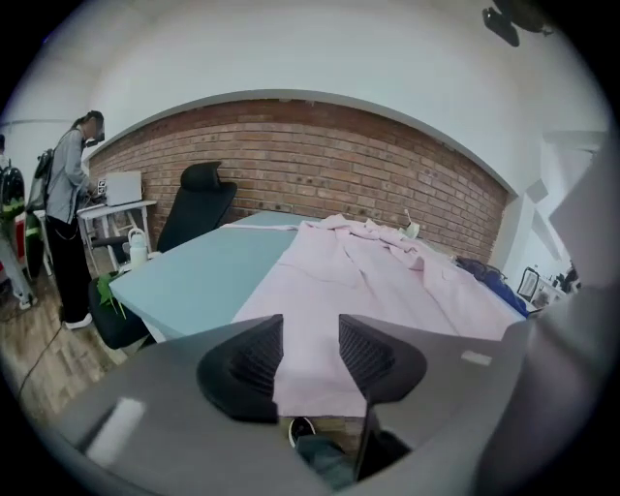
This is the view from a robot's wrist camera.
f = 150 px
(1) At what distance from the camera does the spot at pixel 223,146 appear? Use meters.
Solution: about 0.735 m
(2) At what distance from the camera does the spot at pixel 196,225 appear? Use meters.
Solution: about 0.642 m
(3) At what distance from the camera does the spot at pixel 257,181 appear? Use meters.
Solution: about 0.808 m
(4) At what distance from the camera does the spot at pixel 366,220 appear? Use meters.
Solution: about 0.854 m
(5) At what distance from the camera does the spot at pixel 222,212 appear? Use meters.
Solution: about 0.636 m
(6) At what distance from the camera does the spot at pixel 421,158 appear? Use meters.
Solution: about 0.701 m
